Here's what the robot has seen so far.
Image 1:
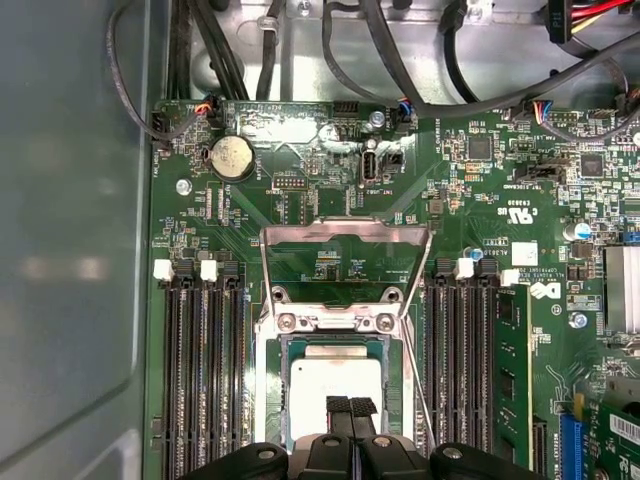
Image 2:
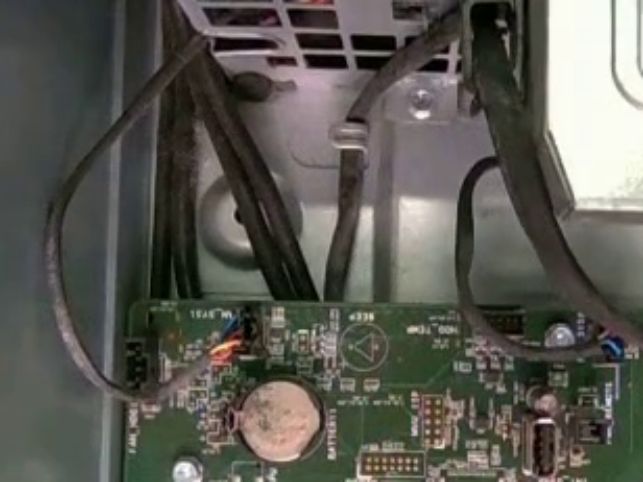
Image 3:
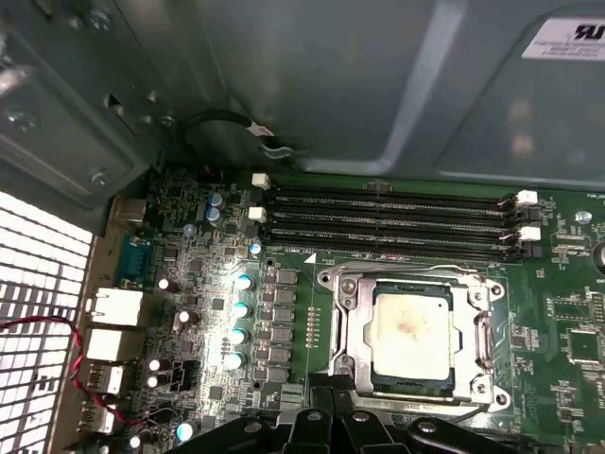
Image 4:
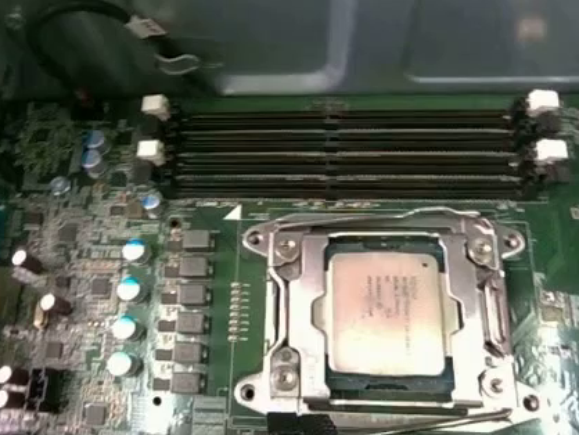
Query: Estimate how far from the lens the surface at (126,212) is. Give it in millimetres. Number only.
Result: 215
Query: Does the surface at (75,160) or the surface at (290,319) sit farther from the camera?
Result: surface at (75,160)
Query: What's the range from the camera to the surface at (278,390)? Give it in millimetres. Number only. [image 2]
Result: 207
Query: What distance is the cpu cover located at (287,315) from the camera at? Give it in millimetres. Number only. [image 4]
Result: 195
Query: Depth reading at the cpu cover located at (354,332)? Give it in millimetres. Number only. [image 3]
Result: 197
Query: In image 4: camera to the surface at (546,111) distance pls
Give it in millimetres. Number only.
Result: 206
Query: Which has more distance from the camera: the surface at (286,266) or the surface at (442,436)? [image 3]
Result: surface at (286,266)
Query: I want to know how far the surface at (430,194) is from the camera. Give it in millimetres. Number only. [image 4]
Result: 211
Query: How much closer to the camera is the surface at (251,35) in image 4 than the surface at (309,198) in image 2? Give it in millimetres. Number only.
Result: 37
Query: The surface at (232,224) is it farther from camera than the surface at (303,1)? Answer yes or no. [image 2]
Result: yes
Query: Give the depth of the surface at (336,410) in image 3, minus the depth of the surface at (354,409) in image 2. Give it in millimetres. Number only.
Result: -94
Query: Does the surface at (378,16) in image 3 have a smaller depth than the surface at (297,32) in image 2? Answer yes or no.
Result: yes
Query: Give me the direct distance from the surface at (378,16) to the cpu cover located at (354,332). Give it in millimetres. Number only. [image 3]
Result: 145
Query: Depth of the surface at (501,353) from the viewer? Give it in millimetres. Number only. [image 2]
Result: 207
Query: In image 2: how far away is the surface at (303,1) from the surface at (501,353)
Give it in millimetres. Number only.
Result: 96
